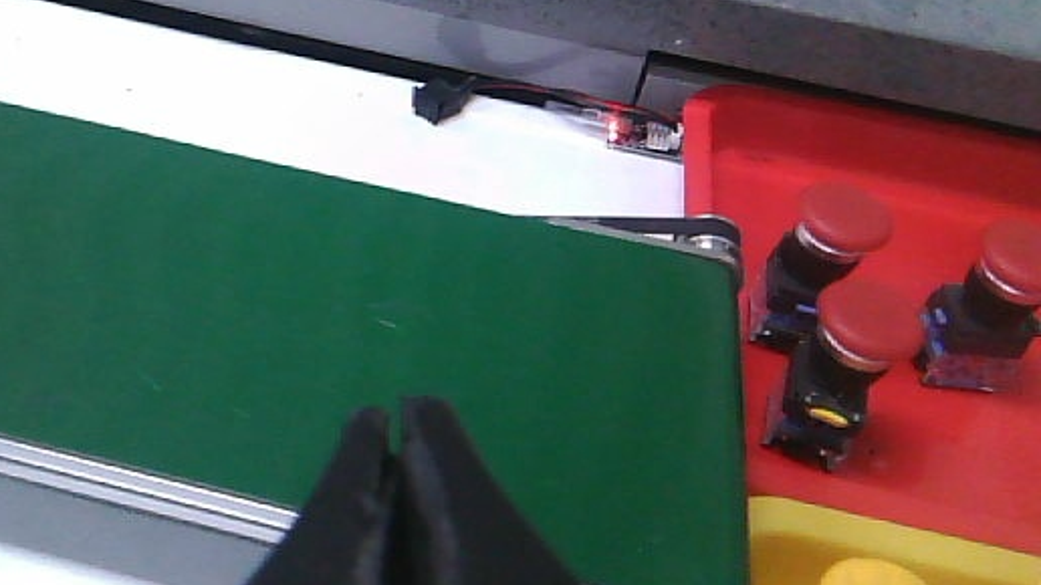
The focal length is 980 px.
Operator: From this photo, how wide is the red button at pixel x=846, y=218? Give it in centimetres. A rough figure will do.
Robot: roughly 4 centimetres
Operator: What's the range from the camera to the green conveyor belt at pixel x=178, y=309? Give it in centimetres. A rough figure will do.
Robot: roughly 35 centimetres
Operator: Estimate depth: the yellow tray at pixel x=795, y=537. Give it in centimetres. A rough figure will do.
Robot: roughly 35 centimetres
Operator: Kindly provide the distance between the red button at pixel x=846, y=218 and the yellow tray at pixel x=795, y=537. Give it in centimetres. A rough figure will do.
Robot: roughly 13 centimetres
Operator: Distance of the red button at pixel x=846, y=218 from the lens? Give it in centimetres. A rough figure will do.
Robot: roughly 41 centimetres
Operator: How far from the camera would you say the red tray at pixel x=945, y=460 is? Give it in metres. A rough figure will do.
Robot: roughly 0.41 metres
